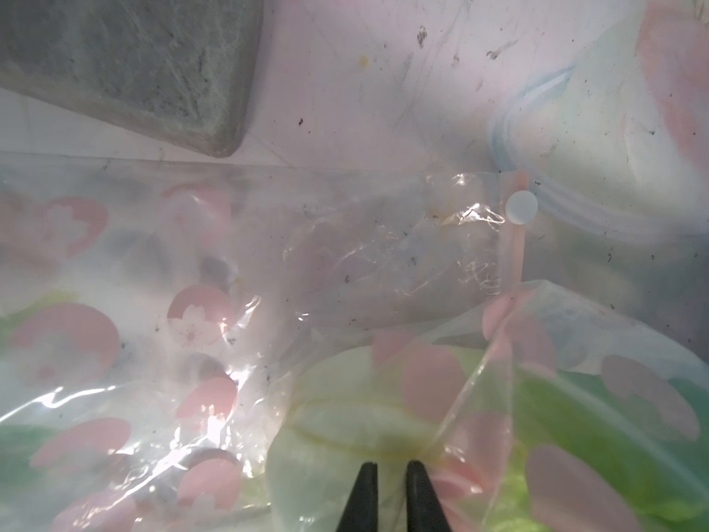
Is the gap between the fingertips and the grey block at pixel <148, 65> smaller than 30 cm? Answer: yes
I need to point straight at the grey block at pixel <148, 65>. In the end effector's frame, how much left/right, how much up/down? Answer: left: 7.8 cm / up: 10.5 cm
